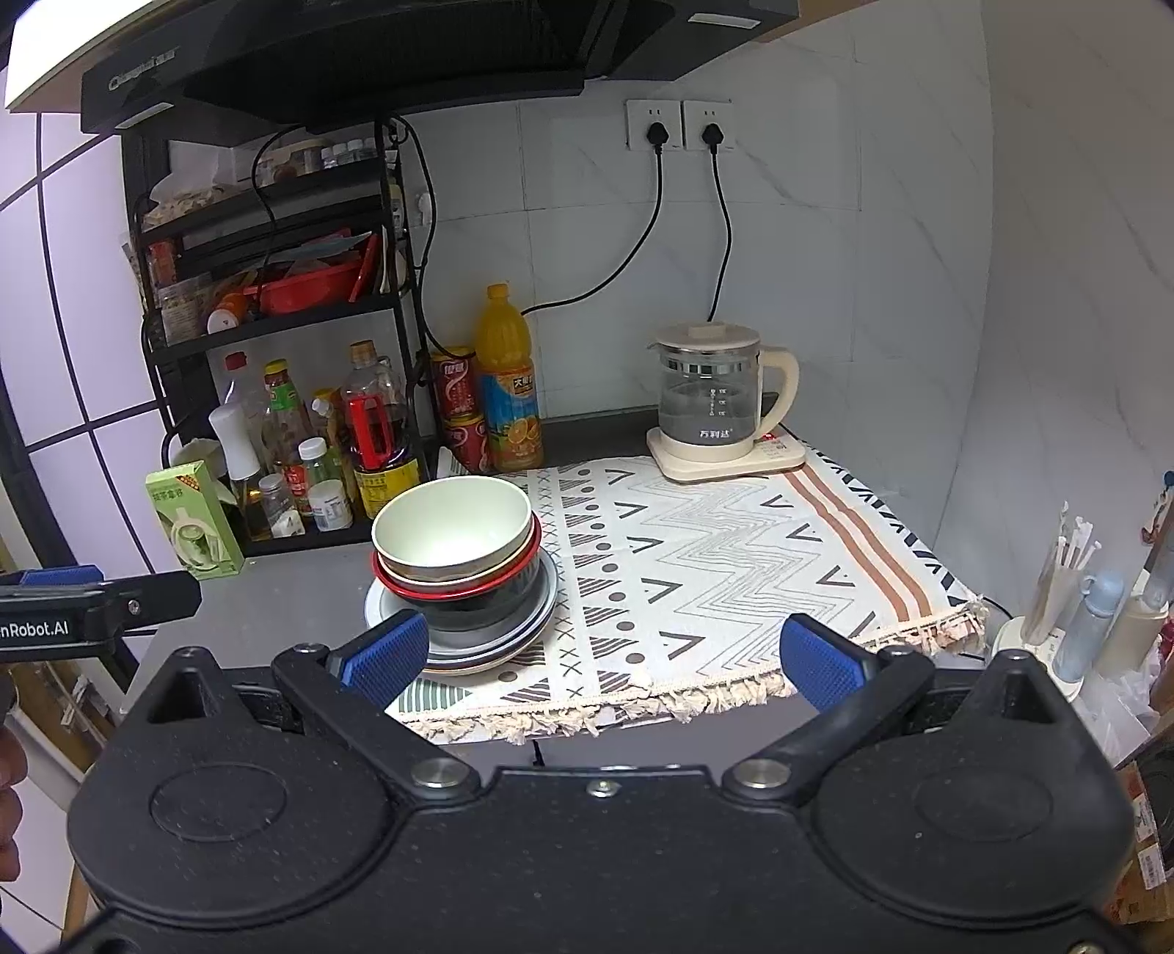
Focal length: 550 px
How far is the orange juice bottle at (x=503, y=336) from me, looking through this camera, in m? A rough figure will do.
0.75 m.
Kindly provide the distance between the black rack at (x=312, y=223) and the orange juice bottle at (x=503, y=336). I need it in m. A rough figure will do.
0.34 m.
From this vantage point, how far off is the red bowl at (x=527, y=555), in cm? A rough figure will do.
49 cm.
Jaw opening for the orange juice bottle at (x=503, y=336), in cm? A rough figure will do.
8 cm.
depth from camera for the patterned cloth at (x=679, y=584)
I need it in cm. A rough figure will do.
60 cm.
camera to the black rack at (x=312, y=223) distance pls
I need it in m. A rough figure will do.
0.65 m.
